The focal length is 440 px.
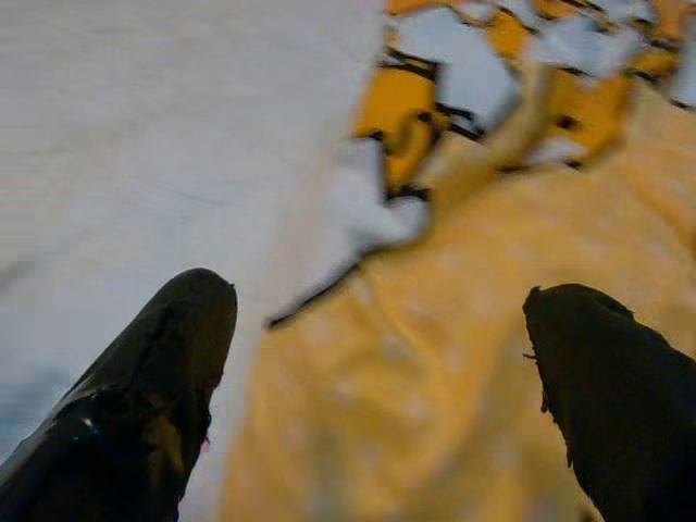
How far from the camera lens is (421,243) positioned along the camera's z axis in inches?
8.18

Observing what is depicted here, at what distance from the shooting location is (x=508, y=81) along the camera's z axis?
238 mm

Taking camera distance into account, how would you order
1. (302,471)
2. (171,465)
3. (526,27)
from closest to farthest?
(171,465) < (302,471) < (526,27)

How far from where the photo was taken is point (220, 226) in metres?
0.285

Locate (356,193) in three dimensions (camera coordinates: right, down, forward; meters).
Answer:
(0.003, -0.033, 0.223)

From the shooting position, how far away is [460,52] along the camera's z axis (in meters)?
0.248

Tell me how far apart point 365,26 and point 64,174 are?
321 mm

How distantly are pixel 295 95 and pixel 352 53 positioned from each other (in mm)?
86

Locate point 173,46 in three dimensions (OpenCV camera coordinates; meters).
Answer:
(-0.184, -0.220, 0.457)

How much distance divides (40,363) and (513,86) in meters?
0.293

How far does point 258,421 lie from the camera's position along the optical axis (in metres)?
0.194

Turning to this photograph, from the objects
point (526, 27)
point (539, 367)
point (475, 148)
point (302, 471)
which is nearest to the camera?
point (539, 367)

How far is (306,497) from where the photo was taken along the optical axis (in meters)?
0.176

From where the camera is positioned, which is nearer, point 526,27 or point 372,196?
point 372,196

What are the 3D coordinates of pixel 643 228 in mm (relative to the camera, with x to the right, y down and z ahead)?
(140, -14, 210)

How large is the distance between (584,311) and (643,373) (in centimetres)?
2.0

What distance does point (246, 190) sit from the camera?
30.6cm

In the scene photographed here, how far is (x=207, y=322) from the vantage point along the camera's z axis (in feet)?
0.274

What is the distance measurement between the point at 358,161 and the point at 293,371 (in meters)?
0.111

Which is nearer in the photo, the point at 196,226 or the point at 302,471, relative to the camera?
the point at 302,471

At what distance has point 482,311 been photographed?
0.187 metres

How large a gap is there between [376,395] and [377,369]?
0.010m

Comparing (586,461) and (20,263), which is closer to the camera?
(586,461)
